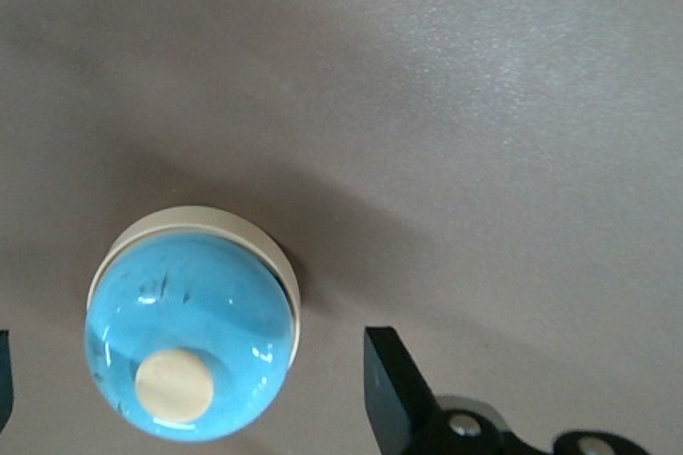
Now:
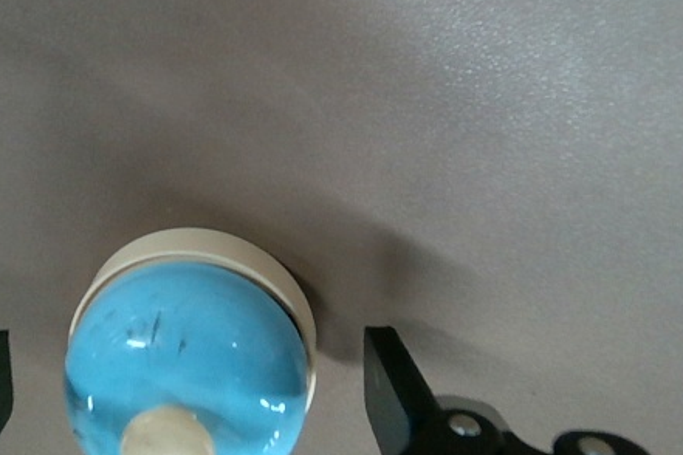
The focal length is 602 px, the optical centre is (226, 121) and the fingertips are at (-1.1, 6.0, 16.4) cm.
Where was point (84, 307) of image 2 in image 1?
[101, 273]
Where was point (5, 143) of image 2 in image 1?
[30, 133]
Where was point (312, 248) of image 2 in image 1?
[295, 221]
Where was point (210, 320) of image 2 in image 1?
[209, 279]
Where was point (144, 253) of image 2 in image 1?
[153, 226]
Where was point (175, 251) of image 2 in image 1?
[179, 224]
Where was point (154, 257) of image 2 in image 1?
[161, 229]
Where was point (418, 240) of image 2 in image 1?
[386, 214]
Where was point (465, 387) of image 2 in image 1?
[428, 342]
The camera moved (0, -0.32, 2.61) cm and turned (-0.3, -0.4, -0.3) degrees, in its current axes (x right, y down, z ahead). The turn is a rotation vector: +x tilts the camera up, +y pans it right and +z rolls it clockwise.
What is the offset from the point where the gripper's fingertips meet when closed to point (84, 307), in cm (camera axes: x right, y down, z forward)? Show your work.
In image 1: (101, 273)
Lens distortion: small
With the camera's turn undone = (101, 273) rotated by (0.3, 0.4, 0.3) degrees = (105, 269)
Shift in y = 269 − 307 = -38 px
Pixels from centre = 269 − 121 = 148 px
Depth = (focal length × move down − pixels from centre × move ahead) / shift = (602 × (-0.32) − 148 × 2.61) / (-38) = (-192.64 − 386.28) / (-38) = -578.92 / (-38) = 15.2 cm
Right of the camera = (x − centre x) × depth / focal length = (84 − 226) × 15.2 / 602 = -3.6 cm
Down from the camera = (y − centre y) × depth / focal length = (307 − 121) × 15.2 / 602 = 4.7 cm
From the fingertips = (right, down, depth) − fingertips = (-3.6, 4.7, 15.2) − (-1.1, 6.0, 16.4) = (-2.5, -1.3, -1.2) cm
Is that point where the fingertips would close? maybe
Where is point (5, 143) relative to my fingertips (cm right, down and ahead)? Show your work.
In image 1: (30, 133)
Lens distortion: small
With the camera's turn undone = (30, 133) rotated by (0.3, 0.4, 0.3) degrees = (35, 129)
Shift in x = 35 − 5 = 30 px
Pixels from centre = 35 − 226 = -191 px
Depth = (focal length × move right − pixels from centre × move ahead) / shift = (602 × 0 − (-191) × 2.61) / 30 = (0 − (-498.51)) / 30 = 498.51 / 30 = 16.6 cm
Right of the camera = (x − centre x) × depth / focal length = (5 − 226) × 16.6 / 602 = -6.1 cm
Down from the camera = (y − centre y) × depth / focal length = (143 − 121) × 16.6 / 602 = 0.6 cm
From the fingertips = (right, down, depth) − fingertips = (-6.1, 0.6, 16.6) − (-1.1, 6.0, 16.4) = (-5.0, -5.4, 0.2) cm
Is that point where the fingertips would close? no
